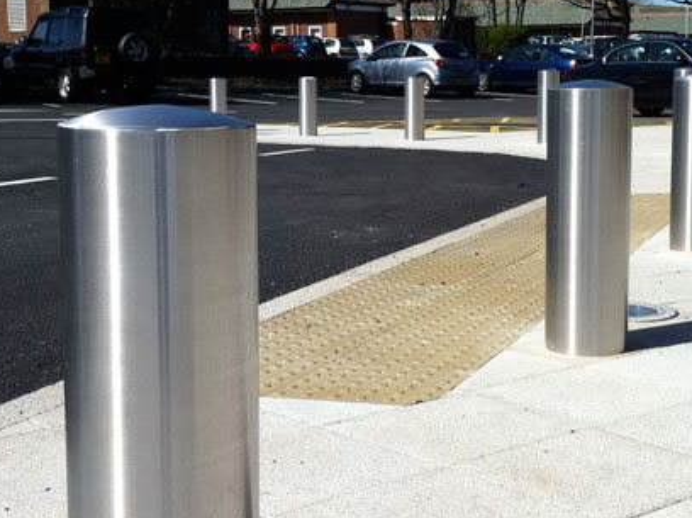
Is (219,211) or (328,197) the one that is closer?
(219,211)

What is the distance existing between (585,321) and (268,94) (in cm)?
2990

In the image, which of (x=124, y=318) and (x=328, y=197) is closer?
(x=124, y=318)

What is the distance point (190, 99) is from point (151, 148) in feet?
96.5

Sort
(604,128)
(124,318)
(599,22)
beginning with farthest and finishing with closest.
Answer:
(599,22) → (604,128) → (124,318)

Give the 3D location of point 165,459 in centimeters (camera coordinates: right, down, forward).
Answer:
(-35, 39, 246)

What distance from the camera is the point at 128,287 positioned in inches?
93.5

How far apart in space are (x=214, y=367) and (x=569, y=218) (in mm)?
3233

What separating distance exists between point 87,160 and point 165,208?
0.17 meters

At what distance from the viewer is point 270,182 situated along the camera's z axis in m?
12.8

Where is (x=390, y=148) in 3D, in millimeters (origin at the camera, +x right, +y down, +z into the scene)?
(614, -1501, 17060)

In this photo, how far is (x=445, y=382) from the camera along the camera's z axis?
4991 millimetres

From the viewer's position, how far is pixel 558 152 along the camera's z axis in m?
5.41

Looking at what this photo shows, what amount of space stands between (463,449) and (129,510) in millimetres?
1866

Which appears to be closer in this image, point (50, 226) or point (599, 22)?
point (50, 226)

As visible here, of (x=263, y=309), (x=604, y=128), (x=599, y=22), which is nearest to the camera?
(x=604, y=128)

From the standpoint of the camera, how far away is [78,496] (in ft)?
8.34

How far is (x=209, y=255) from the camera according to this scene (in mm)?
2390

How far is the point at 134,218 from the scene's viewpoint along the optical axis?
2.34 m

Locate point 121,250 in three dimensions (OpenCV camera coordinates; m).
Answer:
(-0.41, -0.02, 2.36)

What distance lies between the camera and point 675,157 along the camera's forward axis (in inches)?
305

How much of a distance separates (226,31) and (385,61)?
22.1 meters

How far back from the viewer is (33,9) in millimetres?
52362
